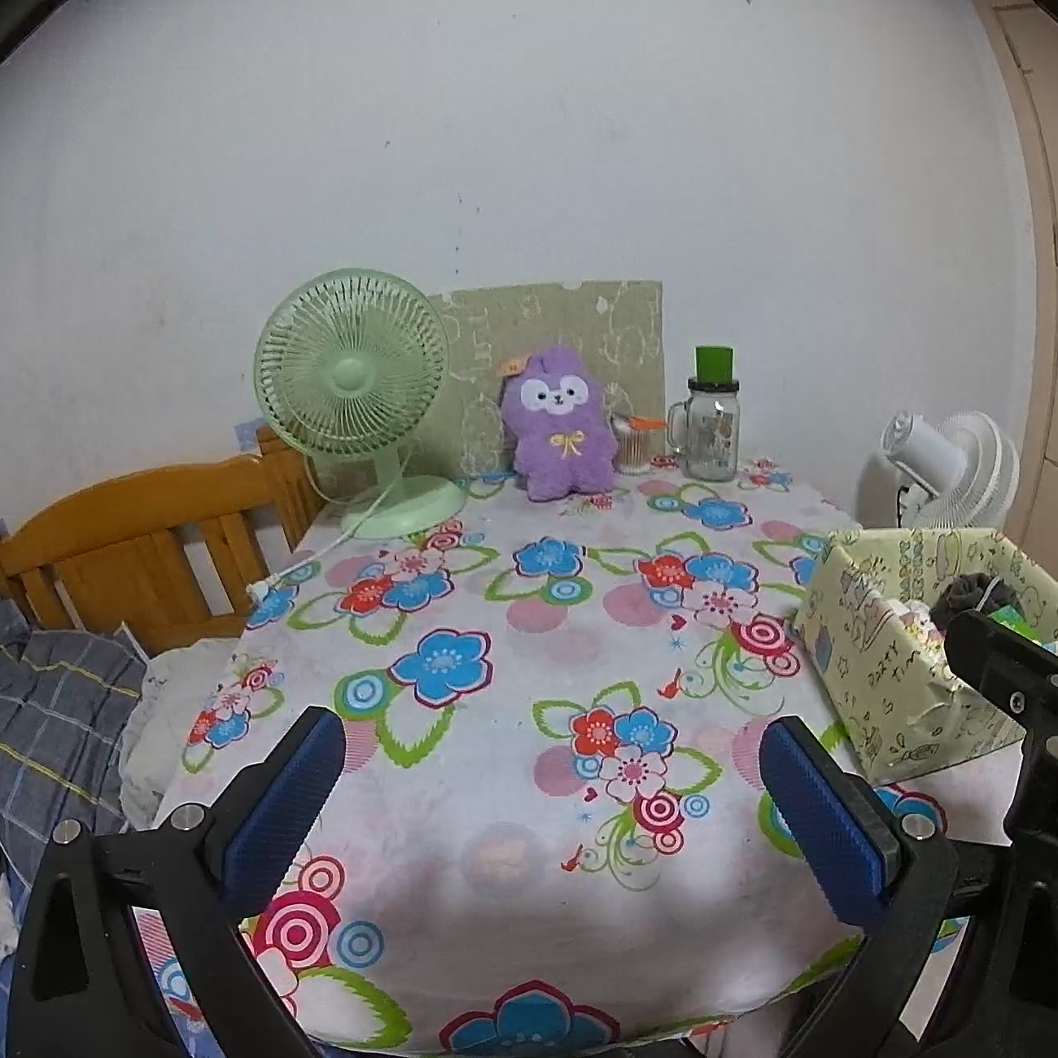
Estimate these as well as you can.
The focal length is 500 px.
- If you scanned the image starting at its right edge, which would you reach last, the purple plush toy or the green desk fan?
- The green desk fan.
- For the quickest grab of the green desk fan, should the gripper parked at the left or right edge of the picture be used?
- Left.
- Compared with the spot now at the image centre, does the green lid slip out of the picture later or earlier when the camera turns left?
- Earlier.
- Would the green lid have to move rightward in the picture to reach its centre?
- No.
